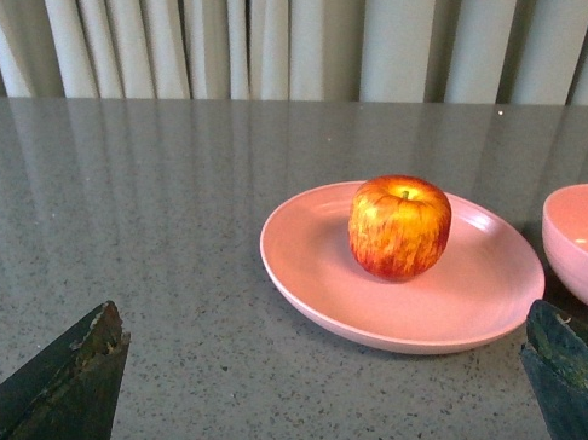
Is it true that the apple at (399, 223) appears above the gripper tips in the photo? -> yes
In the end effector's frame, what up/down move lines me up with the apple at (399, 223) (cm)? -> down 9.4 centimeters
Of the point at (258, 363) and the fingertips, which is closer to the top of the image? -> the fingertips
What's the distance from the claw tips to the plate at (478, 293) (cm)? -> approximately 26.9 centimeters
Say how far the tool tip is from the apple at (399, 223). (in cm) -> approximately 21.8 centimeters
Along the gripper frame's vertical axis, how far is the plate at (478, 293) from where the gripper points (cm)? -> down 14.9 centimeters
